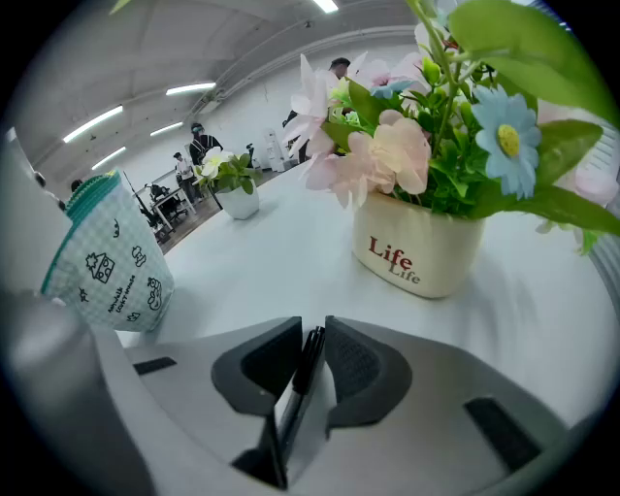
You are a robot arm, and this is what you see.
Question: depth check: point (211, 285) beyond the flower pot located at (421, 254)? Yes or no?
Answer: yes

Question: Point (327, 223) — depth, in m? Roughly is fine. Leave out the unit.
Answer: 0.22

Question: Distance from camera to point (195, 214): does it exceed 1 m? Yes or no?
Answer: yes

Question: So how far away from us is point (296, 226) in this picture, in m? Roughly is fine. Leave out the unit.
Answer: 0.23

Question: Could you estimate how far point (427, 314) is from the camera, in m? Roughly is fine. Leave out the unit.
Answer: 0.10

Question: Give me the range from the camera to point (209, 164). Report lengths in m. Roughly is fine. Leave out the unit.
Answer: 0.21

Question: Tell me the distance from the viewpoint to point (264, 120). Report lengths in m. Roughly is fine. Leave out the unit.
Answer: 3.22

